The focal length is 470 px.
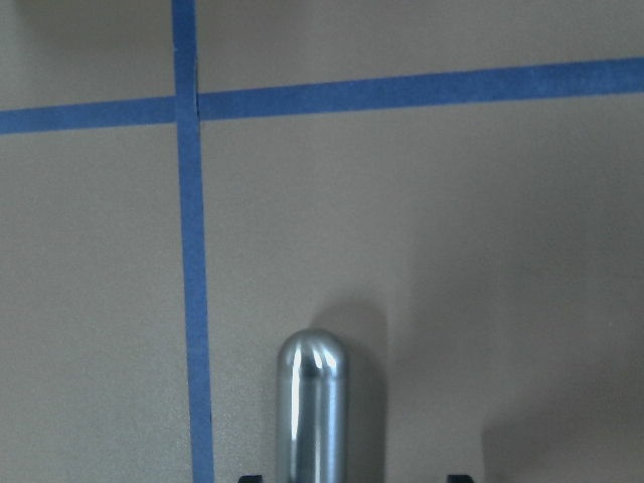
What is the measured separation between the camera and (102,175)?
0.617ft

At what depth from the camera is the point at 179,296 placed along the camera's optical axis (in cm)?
18.4

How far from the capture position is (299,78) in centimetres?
16.0

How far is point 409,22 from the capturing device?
5.83 inches

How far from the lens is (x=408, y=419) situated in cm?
16.3

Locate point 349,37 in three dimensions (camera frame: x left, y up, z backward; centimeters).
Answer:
(-0.9, 6.8, -15.4)

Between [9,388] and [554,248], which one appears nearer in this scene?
[554,248]

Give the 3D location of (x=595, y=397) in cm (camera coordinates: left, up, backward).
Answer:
(-8.4, -4.8, -14.5)

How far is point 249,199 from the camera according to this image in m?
0.17

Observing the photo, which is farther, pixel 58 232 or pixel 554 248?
pixel 58 232

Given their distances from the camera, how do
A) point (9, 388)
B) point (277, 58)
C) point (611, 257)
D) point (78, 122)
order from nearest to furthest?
point (611, 257)
point (277, 58)
point (78, 122)
point (9, 388)

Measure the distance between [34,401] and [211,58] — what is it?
172 millimetres

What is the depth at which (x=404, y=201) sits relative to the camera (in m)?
0.15

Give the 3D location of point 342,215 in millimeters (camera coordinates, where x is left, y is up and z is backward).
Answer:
(-7, 10, -161)

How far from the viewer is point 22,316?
209 mm

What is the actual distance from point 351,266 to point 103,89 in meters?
0.12

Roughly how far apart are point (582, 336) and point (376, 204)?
76mm

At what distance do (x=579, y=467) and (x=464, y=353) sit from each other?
0.05 m

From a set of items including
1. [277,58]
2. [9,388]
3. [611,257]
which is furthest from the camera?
[9,388]

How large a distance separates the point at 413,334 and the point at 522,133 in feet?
0.24

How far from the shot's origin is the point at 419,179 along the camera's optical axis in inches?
6.01

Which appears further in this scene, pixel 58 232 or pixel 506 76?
pixel 58 232

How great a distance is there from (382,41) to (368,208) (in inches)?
2.13
